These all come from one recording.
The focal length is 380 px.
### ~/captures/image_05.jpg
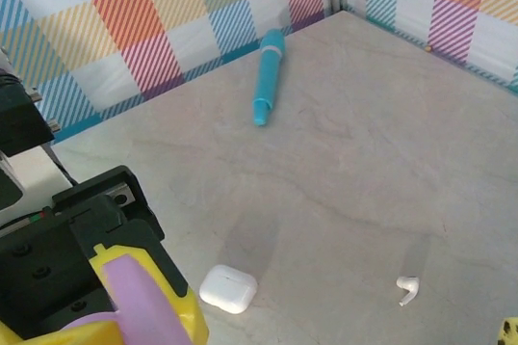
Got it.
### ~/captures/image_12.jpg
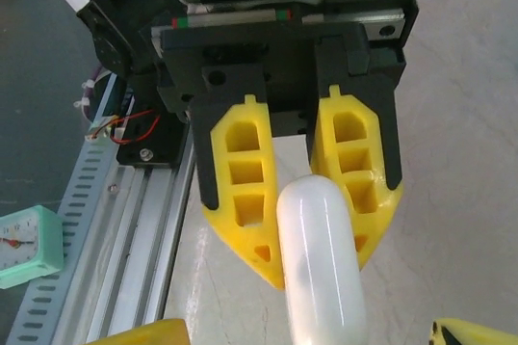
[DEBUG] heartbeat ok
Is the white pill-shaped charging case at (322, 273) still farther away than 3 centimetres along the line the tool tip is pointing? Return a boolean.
false
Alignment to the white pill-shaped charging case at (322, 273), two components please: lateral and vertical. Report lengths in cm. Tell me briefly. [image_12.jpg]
0.3 centimetres right and 0.8 centimetres up, roughly.
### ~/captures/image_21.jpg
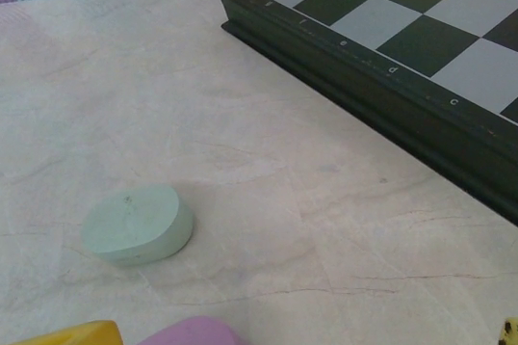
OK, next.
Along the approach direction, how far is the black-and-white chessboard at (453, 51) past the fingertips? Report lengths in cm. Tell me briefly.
14.7 centimetres.
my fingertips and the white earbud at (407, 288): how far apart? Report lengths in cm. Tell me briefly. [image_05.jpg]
roughly 32.0 centimetres
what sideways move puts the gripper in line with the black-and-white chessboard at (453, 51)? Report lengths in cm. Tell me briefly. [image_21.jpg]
Best guess: 7.7 centimetres right.
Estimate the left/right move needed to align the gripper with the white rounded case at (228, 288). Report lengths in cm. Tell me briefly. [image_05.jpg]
Roughly 8.2 centimetres left.
